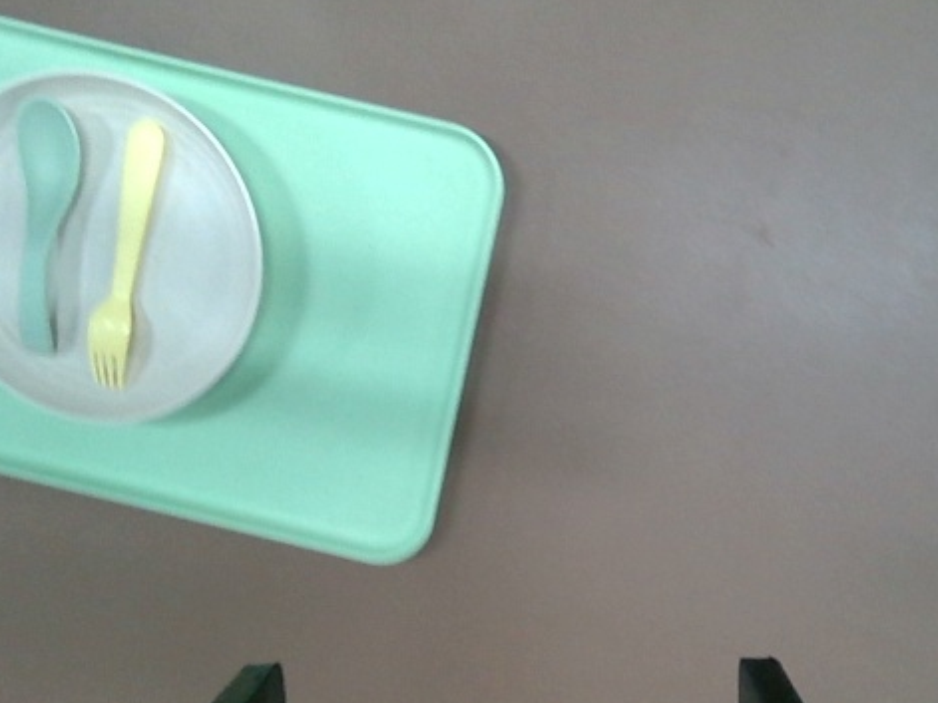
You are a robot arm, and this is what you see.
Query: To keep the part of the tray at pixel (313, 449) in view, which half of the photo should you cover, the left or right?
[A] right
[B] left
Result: A
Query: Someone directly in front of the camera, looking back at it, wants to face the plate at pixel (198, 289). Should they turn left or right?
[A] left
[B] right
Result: B
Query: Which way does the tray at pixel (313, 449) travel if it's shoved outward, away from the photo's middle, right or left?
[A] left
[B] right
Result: A
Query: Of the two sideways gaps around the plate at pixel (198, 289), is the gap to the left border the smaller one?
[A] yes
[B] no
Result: A
